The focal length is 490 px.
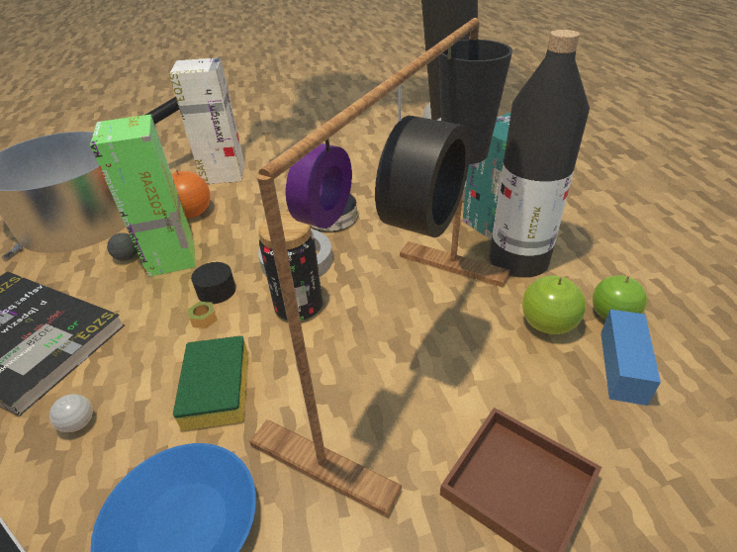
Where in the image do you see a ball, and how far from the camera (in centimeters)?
(122, 247), 74.1 centimeters

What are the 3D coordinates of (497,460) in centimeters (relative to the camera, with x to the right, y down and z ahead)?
(12.9, 18.5, 48.8)

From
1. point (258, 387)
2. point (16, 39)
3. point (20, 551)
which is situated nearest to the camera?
point (20, 551)

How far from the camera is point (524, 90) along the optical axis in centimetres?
57.1

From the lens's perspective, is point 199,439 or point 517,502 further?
point 199,439

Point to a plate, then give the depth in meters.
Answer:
[175,515], 0.460 meters

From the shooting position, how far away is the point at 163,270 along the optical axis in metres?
0.74

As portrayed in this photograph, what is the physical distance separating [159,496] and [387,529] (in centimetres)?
22.1

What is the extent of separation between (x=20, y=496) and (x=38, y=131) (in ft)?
3.19

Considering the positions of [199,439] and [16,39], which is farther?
[16,39]

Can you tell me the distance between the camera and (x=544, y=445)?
491mm

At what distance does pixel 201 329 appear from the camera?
64.8cm

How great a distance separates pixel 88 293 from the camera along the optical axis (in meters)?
0.71

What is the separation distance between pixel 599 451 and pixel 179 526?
16.28 inches

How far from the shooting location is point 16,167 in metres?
0.84

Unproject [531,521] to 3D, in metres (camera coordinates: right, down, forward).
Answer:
(0.148, 0.223, 0.442)

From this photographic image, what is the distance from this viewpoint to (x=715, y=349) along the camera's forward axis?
0.59 m

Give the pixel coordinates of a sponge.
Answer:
(212, 384)

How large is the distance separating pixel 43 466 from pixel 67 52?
160.2cm

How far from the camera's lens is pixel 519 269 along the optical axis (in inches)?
27.25

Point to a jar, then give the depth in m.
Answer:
(299, 265), 0.590 m
